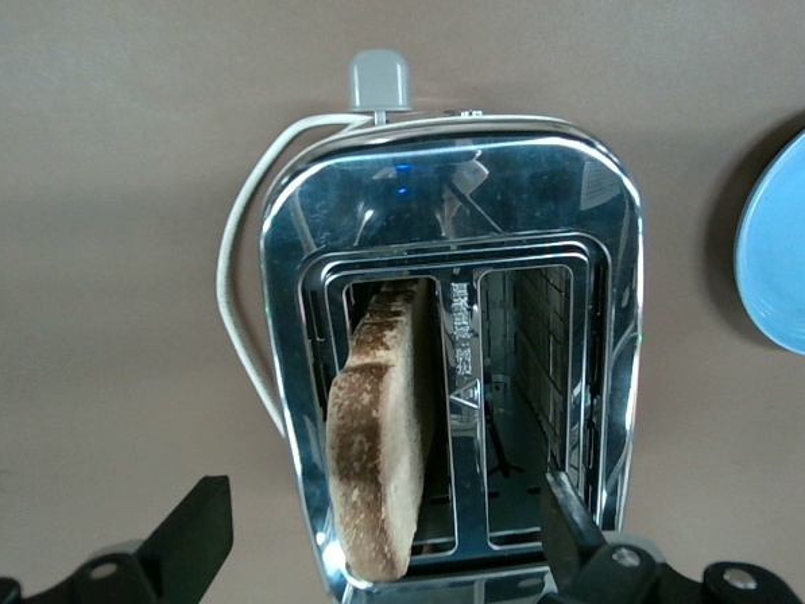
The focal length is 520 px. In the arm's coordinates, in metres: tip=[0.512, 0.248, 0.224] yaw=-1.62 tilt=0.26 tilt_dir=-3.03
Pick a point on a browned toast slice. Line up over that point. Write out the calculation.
Browned toast slice: pixel (383, 428)
Where the gripper would land: (389, 458)
Error right in the image ≈ -0.001 m
Error up in the image ≈ 0.010 m
Image right, in the arm's axes = (cos(yaw), sin(yaw)) = (cos(-1.62), sin(-1.62)) = (-0.049, -0.999)
Image up, in the arm's axes = (-sin(yaw), cos(yaw)) = (0.999, -0.049)
Move = error right × image right + error up × image up = -0.001 × (-0.049, -0.999) + 0.010 × (0.999, -0.049) = (0.010, 0.001) m
Target = tip + move = (0.512, 0.248) + (0.010, 0.001) = (0.522, 0.249) m
Distance to move = √(0.010² + 0.001²) = 0.010 m
Lined up already (within 0.02 m)? 0.010 < 0.02, so yes
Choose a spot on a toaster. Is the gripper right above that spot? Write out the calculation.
Toaster: pixel (433, 188)
Where the gripper would land: (389, 458)
Error right in the image ≈ 0.019 m
Error up in the image ≈ 0.084 m
Image right, in the arm's axes = (cos(yaw), sin(yaw)) = (cos(-1.62), sin(-1.62)) = (-0.049, -0.999)
Image up, in the arm's axes = (-sin(yaw), cos(yaw)) = (0.999, -0.049)
Move = error right × image right + error up × image up = 0.019 × (-0.049, -0.999) + 0.084 × (0.999, -0.049) = (0.083, -0.023) m
Target = tip + move = (0.512, 0.248) + (0.083, -0.023) = (0.595, 0.225) m
Distance to move = √(0.083² + (-0.023)²) = 0.086 m
Lined up (within 0.02 m)? 0.086 ≥ 0.02, so no
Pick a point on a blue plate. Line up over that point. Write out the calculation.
Blue plate: pixel (797, 259)
Where the gripper would land: (389, 458)
Error right in the image ≈ 0.308 m
Error up in the image ≈ -0.006 m, after correcting for the viewing angle (in raw pixels, the point is above the landing spot)
Image right, in the arm's axes = (cos(yaw), sin(yaw)) = (cos(-1.62), sin(-1.62)) = (-0.049, -0.999)
Image up, in the arm's axes = (-sin(yaw), cos(yaw)) = (0.999, -0.049)
Move = error right × image right + error up × image up = 0.308 × (-0.049, -0.999) + (-0.006) × (0.999, -0.049) = (-0.021, -0.307) m
Target = tip + move = (0.512, 0.248) + (-0.021, -0.307) = (0.491, -0.059) m
Distance to move = √((-0.021)² + (-0.307)²) = 0.308 m
Lined up already (within 0.02 m)? 0.308 ≥ 0.02, so no
